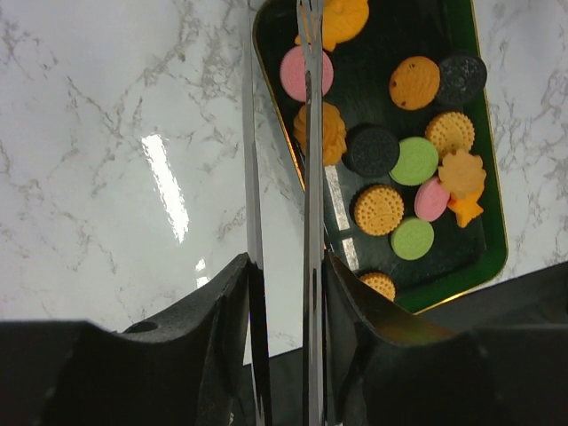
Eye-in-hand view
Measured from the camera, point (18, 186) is 276 millimetres away.
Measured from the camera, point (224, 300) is 90 millimetres away.
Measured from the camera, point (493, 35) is 315 millimetres away.
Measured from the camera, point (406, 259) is 359 millimetres away.
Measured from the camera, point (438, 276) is 374 millimetres away.
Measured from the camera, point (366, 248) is 348 millimetres away.
